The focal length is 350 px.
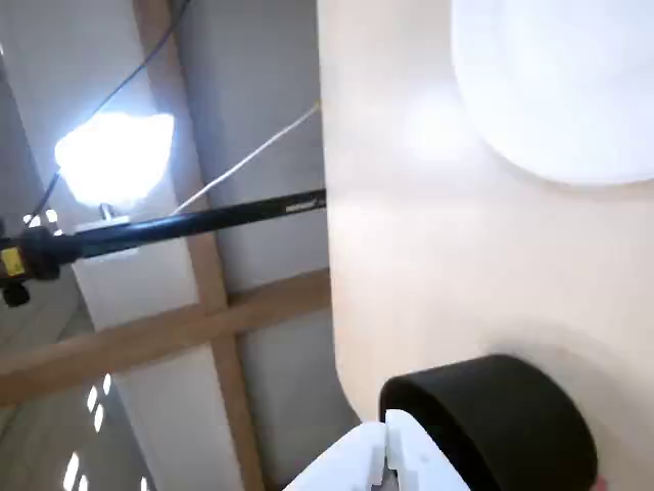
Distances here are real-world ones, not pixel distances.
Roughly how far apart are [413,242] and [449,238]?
36 millimetres

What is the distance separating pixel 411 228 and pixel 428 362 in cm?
11.8

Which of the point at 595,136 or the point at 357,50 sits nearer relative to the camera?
the point at 595,136

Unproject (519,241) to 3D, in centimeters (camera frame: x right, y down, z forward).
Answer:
(12.9, -1.6, 20.8)

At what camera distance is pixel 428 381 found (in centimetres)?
21.0

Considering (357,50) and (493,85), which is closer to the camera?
(493,85)

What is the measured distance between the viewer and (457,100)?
221mm

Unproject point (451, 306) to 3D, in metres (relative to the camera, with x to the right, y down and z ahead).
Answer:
(0.115, 0.028, 0.268)

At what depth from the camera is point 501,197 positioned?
0.692 feet

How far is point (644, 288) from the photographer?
0.16 m

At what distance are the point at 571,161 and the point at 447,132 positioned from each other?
0.08m

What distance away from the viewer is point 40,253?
377 millimetres

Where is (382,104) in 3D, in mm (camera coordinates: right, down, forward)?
(66, -128, 277)

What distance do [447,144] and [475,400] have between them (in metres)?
0.16

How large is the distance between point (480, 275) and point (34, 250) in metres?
0.42

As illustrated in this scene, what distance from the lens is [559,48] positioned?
0.560 ft

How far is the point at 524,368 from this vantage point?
0.22 metres

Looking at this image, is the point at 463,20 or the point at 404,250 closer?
the point at 463,20

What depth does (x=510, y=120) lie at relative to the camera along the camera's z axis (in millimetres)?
195

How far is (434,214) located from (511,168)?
6.3cm

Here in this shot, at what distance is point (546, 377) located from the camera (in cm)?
21.2
